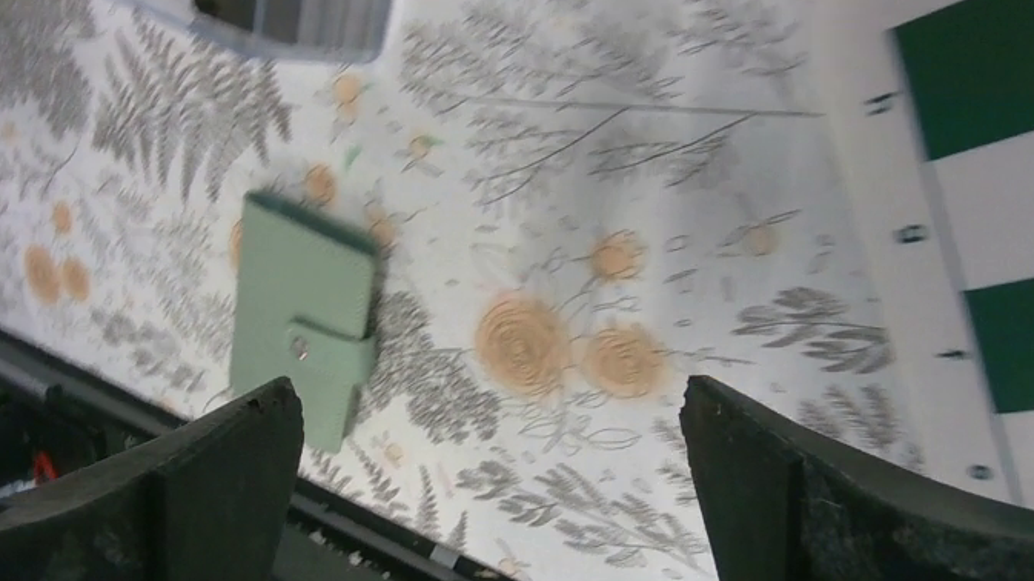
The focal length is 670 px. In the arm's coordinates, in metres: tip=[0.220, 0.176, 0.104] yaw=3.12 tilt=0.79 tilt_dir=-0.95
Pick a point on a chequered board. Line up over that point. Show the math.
Chequered board: at (979, 29)
Going straight down, the gripper lands at: (641, 296)
Error right in the picture ≈ 0.085 m
Error up in the picture ≈ 0.081 m
Picture right, in the arm's axes = (cos(yaw), sin(yaw)) = (cos(3.12), sin(3.12)) = (-1.000, 0.022)
Picture up, in the arm's axes = (-sin(yaw), cos(yaw)) = (-0.022, -1.000)
Move = error right × picture right + error up × picture up = 0.085 × (-1.000, 0.022) + 0.081 × (-0.022, -1.000) = (-0.087, -0.079) m
Goal = tip + move = (0.220, 0.176) + (-0.087, -0.079) = (0.133, 0.097) m
Distance to move = √((-0.087)² + (-0.079)²) = 0.118 m
Lined up before moving (within 0.02 m)? 0.118 ≥ 0.02, so no
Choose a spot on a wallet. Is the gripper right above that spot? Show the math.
Wallet: at (309, 260)
Going straight down, the gripper lands at: (641, 296)
Error right in the picture ≈ -0.147 m
Error up in the picture ≈ 0.001 m
Picture right, in the arm's axes = (cos(yaw), sin(yaw)) = (cos(3.12), sin(3.12)) = (-1.000, 0.022)
Picture up, in the arm's axes = (-sin(yaw), cos(yaw)) = (-0.022, -1.000)
Move = error right × picture right + error up × picture up = -0.147 × (-1.000, 0.022) + 0.001 × (-0.022, -1.000) = (0.147, -0.004) m
Goal = tip + move = (0.220, 0.176) + (0.147, -0.004) = (0.367, 0.172) m
Distance to move = √(0.147² + (-0.004)²) = 0.147 m
Lined up (within 0.02 m)? 0.147 ≥ 0.02, so no
